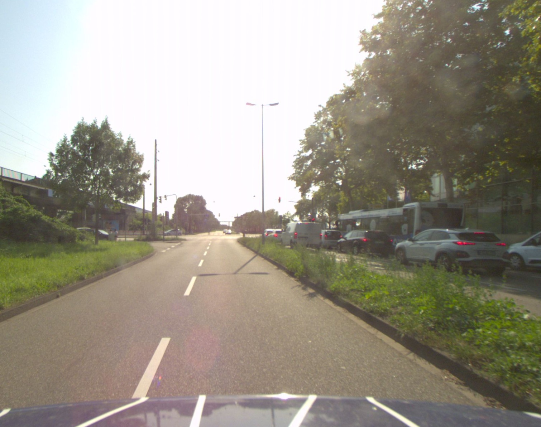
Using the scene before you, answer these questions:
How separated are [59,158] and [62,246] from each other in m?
5.43

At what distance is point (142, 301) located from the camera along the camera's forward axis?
22.9 ft

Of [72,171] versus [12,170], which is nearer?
[72,171]

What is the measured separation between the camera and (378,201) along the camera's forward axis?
140 feet

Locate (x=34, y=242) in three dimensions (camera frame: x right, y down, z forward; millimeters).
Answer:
(-13305, 1580, 15940)

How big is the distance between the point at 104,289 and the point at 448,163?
22.6 metres

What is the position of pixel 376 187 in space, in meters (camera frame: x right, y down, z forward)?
(11.40, -2.91, 41.30)

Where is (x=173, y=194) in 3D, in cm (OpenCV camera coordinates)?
(-1380, -272, 4407)

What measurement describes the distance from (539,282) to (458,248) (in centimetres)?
239

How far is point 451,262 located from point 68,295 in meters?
11.9

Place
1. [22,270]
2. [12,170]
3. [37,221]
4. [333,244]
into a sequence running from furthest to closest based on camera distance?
1. [12,170]
2. [333,244]
3. [37,221]
4. [22,270]

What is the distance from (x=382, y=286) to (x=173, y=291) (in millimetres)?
5006

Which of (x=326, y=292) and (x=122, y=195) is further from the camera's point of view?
(x=122, y=195)

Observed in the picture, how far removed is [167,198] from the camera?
45749mm

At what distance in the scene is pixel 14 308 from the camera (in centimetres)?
540

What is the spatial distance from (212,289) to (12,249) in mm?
10434

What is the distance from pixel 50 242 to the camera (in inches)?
668

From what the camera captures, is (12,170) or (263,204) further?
(12,170)

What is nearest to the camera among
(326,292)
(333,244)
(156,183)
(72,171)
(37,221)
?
(326,292)

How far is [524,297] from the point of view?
29.2ft

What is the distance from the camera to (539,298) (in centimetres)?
889

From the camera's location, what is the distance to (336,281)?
7958 mm

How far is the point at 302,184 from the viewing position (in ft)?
134
